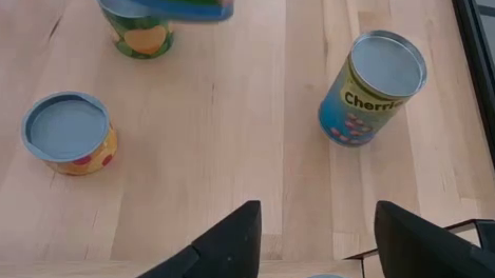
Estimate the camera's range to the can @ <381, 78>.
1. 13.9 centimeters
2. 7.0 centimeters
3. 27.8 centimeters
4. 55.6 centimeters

3.

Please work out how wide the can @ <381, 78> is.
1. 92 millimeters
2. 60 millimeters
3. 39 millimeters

2.

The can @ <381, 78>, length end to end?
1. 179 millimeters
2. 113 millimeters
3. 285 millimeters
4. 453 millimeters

2.

